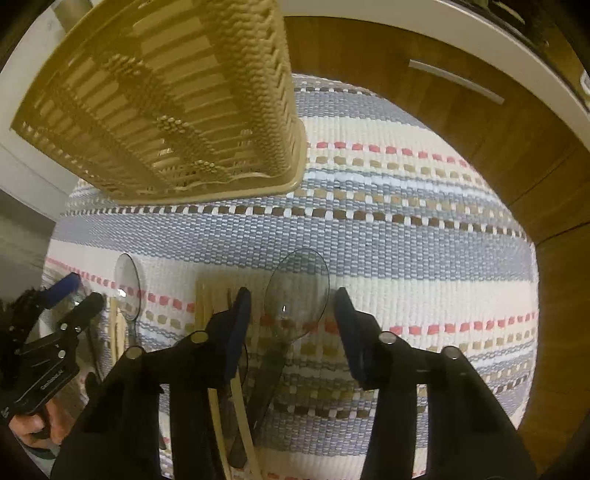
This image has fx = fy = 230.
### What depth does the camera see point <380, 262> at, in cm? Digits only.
12.9

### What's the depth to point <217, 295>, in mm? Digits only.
135

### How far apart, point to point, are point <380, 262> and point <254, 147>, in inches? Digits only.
3.8

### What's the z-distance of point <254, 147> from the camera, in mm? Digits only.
105

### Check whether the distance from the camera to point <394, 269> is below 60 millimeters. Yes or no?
No.

